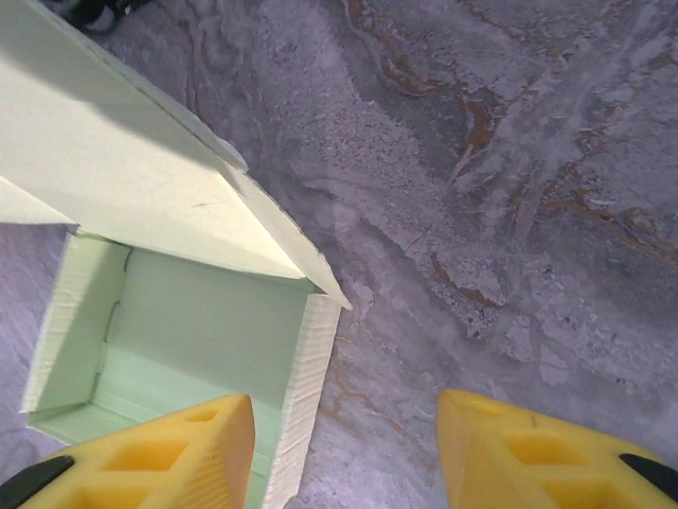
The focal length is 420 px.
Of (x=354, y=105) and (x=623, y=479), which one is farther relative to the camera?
(x=354, y=105)

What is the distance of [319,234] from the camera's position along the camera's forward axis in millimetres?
223

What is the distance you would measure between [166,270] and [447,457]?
0.213m

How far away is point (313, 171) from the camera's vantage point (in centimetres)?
22.9

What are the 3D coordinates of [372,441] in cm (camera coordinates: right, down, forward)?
(1.5, 9.0, 19.9)

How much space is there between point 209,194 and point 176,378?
151 mm

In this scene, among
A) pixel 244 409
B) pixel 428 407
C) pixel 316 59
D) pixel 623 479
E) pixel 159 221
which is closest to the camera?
pixel 623 479

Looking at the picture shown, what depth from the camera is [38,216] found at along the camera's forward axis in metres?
0.221

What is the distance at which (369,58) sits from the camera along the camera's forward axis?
227mm

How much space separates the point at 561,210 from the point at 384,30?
13.5cm

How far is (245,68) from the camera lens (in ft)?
0.832

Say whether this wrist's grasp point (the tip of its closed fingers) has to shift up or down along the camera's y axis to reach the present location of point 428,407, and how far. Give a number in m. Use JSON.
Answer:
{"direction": "down", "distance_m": 0.036}

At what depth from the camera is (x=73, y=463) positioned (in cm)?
6.3

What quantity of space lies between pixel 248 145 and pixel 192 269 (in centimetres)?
8.1

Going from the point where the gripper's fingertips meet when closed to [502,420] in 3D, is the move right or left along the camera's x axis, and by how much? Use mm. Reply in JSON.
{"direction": "right", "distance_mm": 28}

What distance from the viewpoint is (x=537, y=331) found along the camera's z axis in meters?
0.183

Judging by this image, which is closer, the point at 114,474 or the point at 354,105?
the point at 114,474

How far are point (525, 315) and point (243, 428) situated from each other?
14.4 cm

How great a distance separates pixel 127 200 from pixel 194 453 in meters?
0.125

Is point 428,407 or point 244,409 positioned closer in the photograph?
point 244,409

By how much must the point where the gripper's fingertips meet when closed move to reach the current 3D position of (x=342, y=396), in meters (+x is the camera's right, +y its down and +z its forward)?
(0.000, 0.035, 0.114)

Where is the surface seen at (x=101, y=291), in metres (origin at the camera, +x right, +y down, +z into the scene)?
(-0.144, 0.022, 0.248)

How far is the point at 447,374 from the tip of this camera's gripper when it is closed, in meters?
0.113

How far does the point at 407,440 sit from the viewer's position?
7.66 inches

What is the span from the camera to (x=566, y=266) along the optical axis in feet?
0.599

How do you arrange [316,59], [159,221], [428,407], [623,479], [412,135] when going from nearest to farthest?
[623,479] → [159,221] → [428,407] → [412,135] → [316,59]

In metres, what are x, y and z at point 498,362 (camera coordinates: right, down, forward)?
(0.071, 0.048, 0.186)
